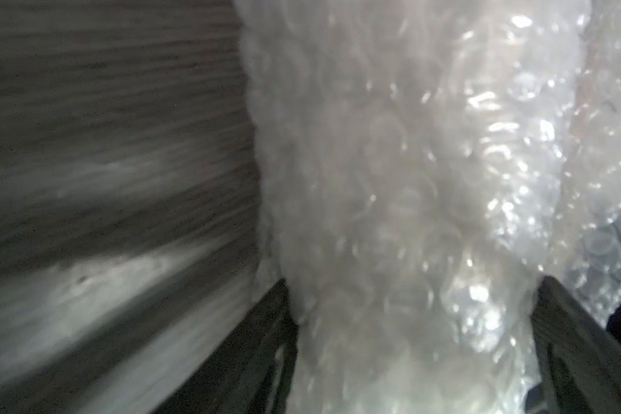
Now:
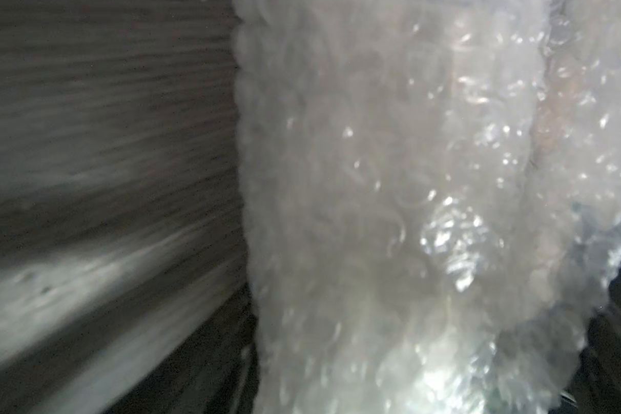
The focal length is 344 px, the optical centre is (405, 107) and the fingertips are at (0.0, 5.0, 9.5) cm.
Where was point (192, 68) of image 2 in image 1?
[222, 56]
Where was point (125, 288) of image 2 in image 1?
[159, 280]
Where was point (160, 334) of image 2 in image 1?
[202, 331]
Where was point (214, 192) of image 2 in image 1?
[243, 183]
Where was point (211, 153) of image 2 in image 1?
[240, 143]
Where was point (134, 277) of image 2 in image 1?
[168, 268]
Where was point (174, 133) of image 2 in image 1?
[203, 123]
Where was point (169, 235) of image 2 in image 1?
[202, 226]
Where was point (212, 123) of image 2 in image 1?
[241, 113]
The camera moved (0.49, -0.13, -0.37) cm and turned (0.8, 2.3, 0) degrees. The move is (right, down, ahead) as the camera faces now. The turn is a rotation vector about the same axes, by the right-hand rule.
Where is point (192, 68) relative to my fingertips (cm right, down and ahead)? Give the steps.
In image 1: (222, 56)
Lens distortion: small
Corrected for the turn = (222, 56) rotated by (-0.8, -2.3, 0) degrees = (204, 60)
Shift in x = 204 − 192 = 12 px
Pixels from centre = 204 − 405 = -201 px
Depth = (focal length × move right − pixels from centre × move ahead) / shift = (344 × 0.49 − (-201) × (-0.37)) / 12 = (168.56 − 74.37) / 12 = 94.19 / 12 = 7.8 cm
Right of the camera = (x − centre x) × depth / focal length = (192 − 405) × 7.8 / 344 = -4.8 cm
Down from the camera = (y − centre y) × depth / focal length = (68 − 107) × 7.8 / 344 = -0.9 cm
Offset = (right, down, depth) − fingertips = (-4.8, -0.9, 7.8) − (0.0, 5.0, 9.5) = (-4.8, -5.9, -1.7) cm
Between the fingers? no
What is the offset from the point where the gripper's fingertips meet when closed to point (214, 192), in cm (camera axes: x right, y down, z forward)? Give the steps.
In image 1: (243, 183)
Lens distortion: small
Corrected for the turn = (243, 183) rotated by (-0.8, -2.3, 0) degrees = (225, 190)
Shift in x = 225 − 214 = 11 px
Pixels from centre = 225 − 405 = -180 px
Depth = (focal length × move right − pixels from centre × move ahead) / shift = (344 × 0.49 − (-180) × (-0.37)) / 11 = (168.56 − 66.6) / 11 = 101.96 / 11 = 9.3 cm
Right of the camera = (x − centre x) × depth / focal length = (214 − 405) × 9.3 / 344 = -5.2 cm
Down from the camera = (y − centre y) × depth / focal length = (192 − 107) × 9.3 / 344 = 2.3 cm
Offset = (right, down, depth) − fingertips = (-5.2, 2.3, 9.3) − (0.0, 5.0, 9.5) = (-5.2, -2.7, -0.2) cm
Between the fingers? no
